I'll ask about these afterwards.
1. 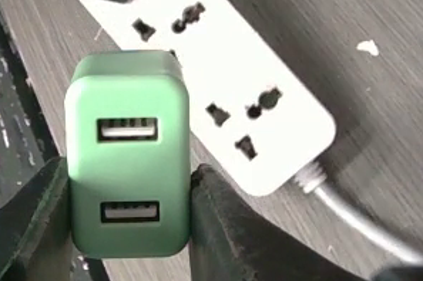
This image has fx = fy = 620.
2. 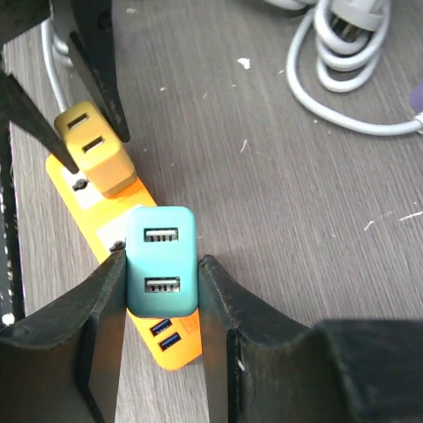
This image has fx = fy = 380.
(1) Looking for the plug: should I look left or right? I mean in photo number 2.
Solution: left
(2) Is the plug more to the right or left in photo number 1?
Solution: left
